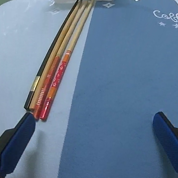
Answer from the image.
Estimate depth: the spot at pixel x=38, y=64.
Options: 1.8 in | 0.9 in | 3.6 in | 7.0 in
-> 7.0 in
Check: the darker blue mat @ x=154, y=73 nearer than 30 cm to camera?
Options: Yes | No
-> Yes
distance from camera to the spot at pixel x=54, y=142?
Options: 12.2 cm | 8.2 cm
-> 12.2 cm
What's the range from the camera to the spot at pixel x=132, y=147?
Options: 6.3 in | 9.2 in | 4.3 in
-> 4.3 in
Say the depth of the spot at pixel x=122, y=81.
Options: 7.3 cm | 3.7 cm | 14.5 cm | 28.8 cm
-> 14.5 cm
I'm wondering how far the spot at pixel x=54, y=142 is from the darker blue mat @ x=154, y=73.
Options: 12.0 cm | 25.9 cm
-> 12.0 cm
